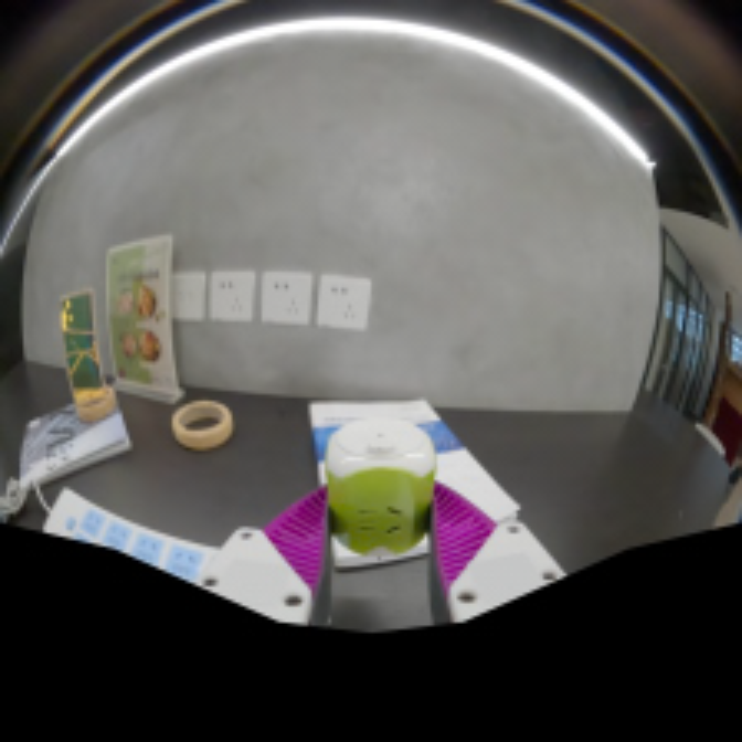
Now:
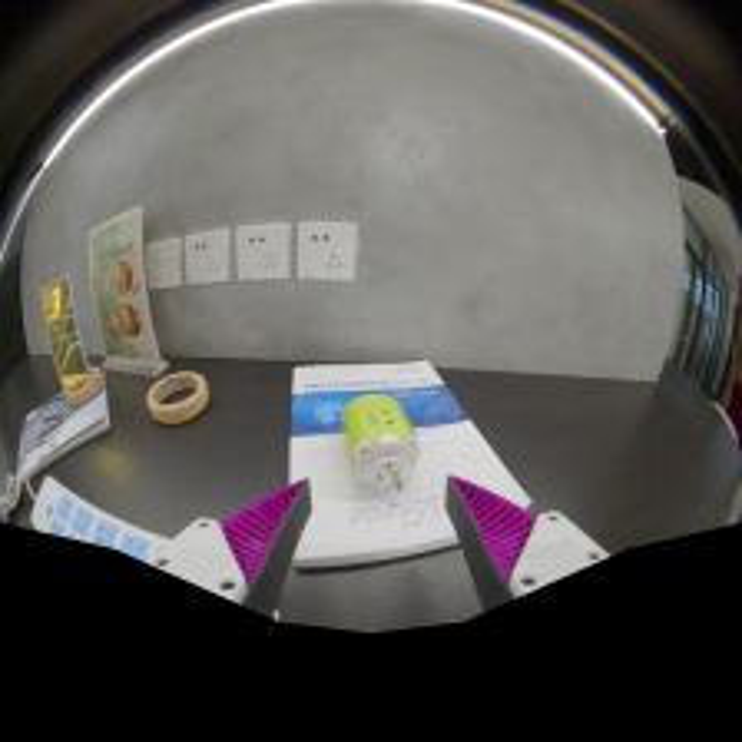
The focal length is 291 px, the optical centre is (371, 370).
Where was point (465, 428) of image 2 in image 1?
[461, 455]
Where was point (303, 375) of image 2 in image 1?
[319, 411]
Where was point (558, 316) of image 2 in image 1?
[536, 360]
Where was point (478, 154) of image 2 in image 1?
[477, 219]
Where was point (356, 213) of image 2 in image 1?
[370, 269]
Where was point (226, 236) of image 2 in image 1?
[253, 280]
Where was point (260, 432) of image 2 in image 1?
[287, 458]
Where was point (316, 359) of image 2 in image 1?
[327, 396]
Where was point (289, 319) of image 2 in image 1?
[305, 360]
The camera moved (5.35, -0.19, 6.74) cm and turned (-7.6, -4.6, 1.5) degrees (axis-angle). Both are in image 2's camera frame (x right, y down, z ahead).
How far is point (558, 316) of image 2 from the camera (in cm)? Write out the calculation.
Match in image 1: (536, 360)
Lens distortion: too large to triangulate
Estimated depth ~ 45.7 cm
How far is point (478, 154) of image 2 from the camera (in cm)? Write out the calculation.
Match in image 1: (477, 219)
Lens distortion: too large to triangulate
Estimated depth ~ 33.0 cm
